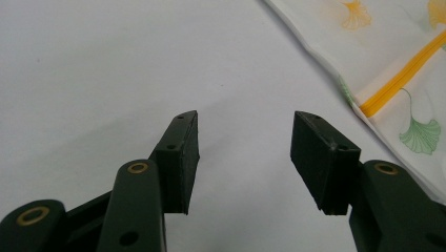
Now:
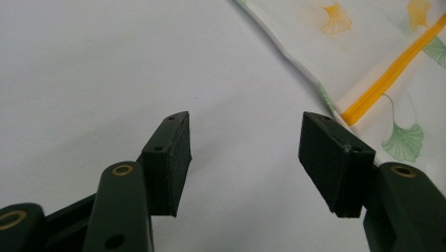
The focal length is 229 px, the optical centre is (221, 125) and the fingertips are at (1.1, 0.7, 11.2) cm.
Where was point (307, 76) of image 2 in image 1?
[327, 69]
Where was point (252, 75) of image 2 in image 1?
[274, 66]
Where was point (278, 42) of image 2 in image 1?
[299, 35]
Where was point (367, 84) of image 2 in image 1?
[386, 78]
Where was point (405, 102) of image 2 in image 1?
[423, 97]
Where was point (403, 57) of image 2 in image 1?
[422, 53]
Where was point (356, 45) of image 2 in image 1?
[375, 40]
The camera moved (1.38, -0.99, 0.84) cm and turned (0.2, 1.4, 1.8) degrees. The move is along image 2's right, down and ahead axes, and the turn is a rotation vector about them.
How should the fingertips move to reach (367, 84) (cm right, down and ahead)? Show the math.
Same point in image 1: (386, 78)
Lens distortion: small
Corrected for the turn = (386, 78) rotated by (-0.2, -1.4, -1.8) degrees = (376, 75)
Parallax in x = 376 − 367 = 9 px, too small to triangulate
Depth by eye ≈ 20.2 cm
Right of the camera = (x − centre x) × depth ÷ focal length = (367 − 221) × 20.2 ÷ 229 = 12.9 cm
Down from the camera = (y − centre y) × depth ÷ focal length = (84 − 125) × 20.2 ÷ 229 = -3.6 cm
From the fingertips = (right, down, depth) − fingertips = (12.9, -3.6, 20.2) − (1.1, 0.7, 11.2) = (11.8, -4.3, 9.0) cm
Between the fingers? no
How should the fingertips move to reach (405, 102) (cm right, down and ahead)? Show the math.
Same point in image 1: (423, 97)
Lens distortion: small
Corrected for the turn = (423, 97) rotated by (-0.2, -1.4, -1.8) degrees = (412, 92)
Parallax in y = 92 − 102 = -10 px
Pixels from centre = 92 − 125 = -33 px
Depth = (focal length × move down − pixels from centre × move ahead) ÷ parallax = (229 × (-0.99) − (-33) × 0.84) ÷ (-10) = (-226.71 − (-27.72)) ÷ (-10) = -198.99 ÷ (-10) = 19.9 cm
Right of the camera ≈ 16.2 cm
Down from the camera ≈ -2.0 cm
From the fingertips = (right, down, depth) − fingertips = (16.2, -2.0, 19.9) − (1.1, 0.7, 11.2) = (15.1, -2.7, 8.7) cm
Between the fingers? no
